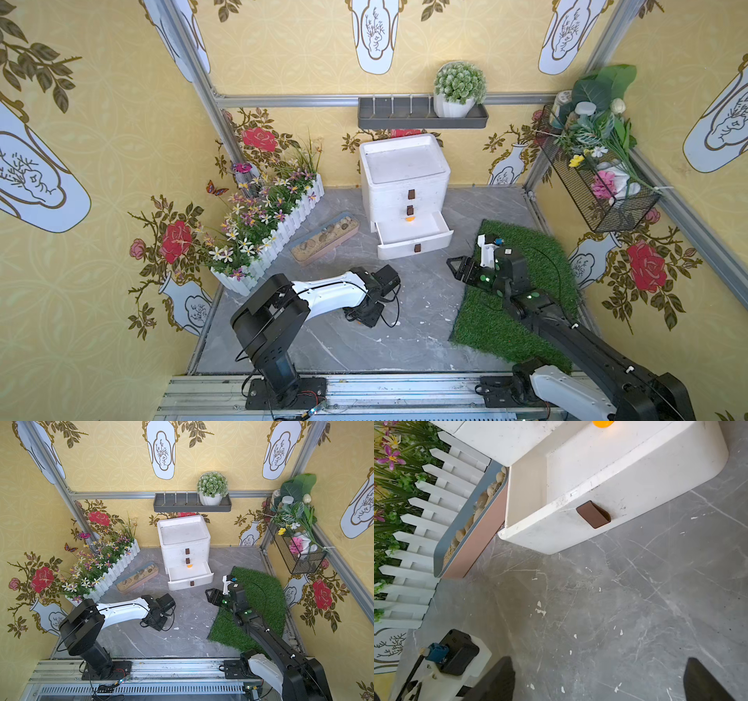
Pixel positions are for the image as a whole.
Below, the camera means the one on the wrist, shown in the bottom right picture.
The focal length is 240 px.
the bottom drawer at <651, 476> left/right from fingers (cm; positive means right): 5.2
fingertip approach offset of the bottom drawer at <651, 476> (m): 0.156
